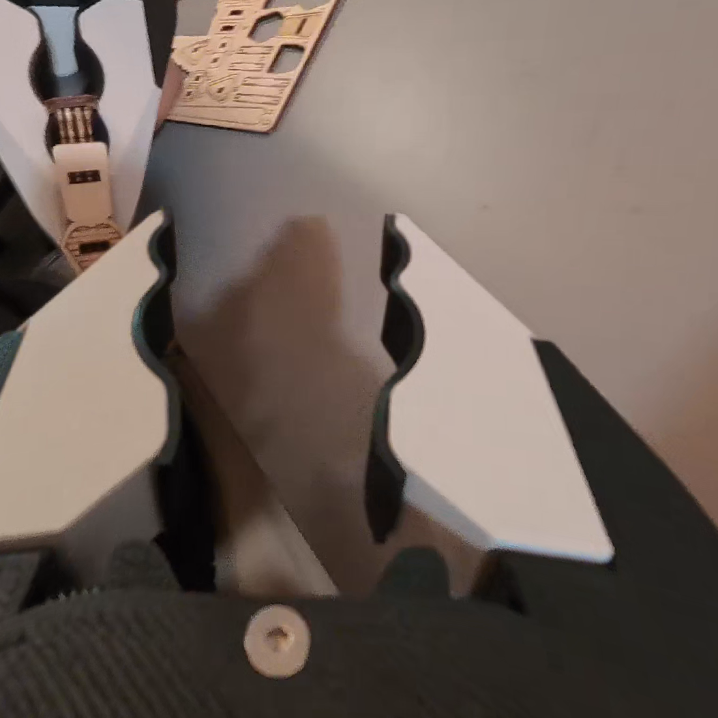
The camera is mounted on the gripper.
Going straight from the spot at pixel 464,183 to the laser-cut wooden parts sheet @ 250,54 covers 13.9 centimetres.
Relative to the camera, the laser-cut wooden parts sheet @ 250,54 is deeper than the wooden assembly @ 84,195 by 9.6 centimetres.
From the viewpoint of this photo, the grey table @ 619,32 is 18.3 centimetres away.
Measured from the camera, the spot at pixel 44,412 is 7.4 centimetres away.
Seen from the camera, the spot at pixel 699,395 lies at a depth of 15.3 centimetres.
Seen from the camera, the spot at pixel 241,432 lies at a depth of 19.5 centimetres.
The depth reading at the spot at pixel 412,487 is 7.5 centimetres.
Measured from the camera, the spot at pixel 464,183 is 18.9 centimetres away.
